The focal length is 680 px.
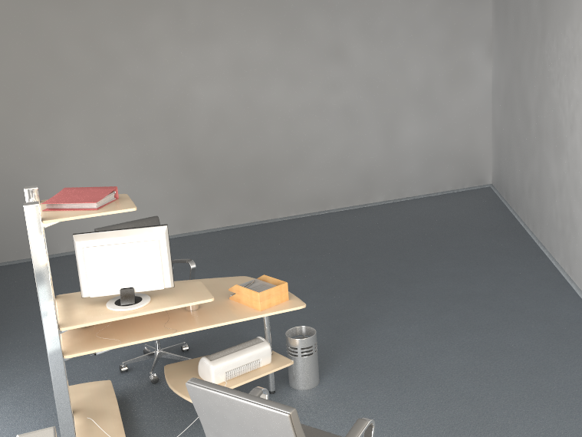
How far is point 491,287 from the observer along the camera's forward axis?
6.13m

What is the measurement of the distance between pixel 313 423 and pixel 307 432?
111 centimetres

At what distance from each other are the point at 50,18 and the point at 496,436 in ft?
20.4

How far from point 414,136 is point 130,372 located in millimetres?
5673

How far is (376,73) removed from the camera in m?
8.94

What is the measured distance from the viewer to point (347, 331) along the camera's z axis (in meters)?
5.43

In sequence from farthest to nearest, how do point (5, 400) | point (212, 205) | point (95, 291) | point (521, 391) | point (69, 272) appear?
point (212, 205), point (69, 272), point (5, 400), point (521, 391), point (95, 291)

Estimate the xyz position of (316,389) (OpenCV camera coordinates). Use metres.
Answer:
(0.17, 1.14, 4.58)

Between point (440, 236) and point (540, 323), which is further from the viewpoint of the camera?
point (440, 236)

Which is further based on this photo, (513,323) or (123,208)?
(513,323)

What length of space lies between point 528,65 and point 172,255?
447 centimetres

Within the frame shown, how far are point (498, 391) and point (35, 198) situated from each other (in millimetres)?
3079

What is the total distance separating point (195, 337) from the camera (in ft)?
18.1

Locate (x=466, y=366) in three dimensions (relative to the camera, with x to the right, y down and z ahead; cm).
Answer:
(122, 103, 473)

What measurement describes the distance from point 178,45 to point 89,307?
4821 millimetres

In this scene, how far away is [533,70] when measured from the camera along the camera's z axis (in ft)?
23.5

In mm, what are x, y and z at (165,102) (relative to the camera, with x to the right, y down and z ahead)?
(-1490, -1378, 8053)

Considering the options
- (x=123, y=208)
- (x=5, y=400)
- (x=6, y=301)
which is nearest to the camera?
(x=123, y=208)

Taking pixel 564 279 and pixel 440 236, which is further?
pixel 440 236

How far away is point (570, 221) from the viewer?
239 inches

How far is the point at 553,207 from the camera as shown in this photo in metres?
6.61

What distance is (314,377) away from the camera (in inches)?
181

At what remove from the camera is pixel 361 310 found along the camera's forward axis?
581 centimetres
